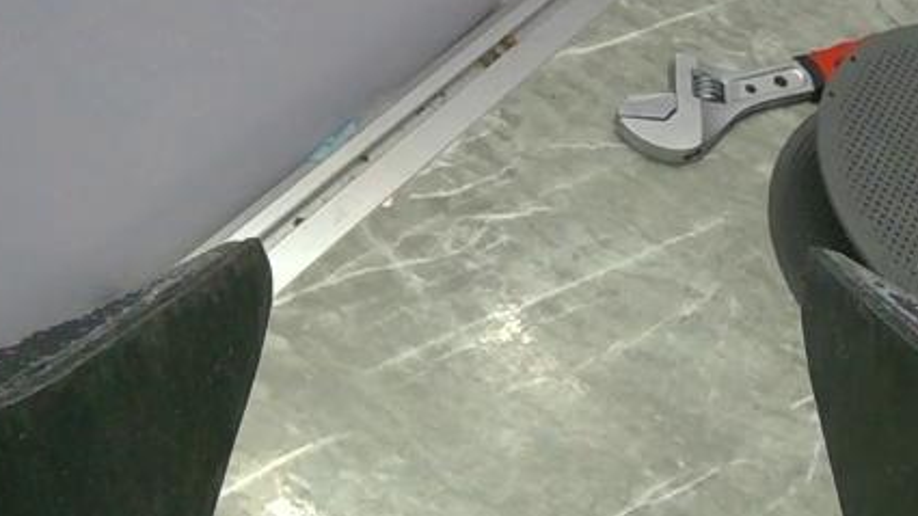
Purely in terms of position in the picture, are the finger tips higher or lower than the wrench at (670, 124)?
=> lower
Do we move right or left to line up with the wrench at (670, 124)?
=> right
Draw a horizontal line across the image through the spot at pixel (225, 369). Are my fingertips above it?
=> yes
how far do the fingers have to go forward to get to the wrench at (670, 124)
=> about 250mm
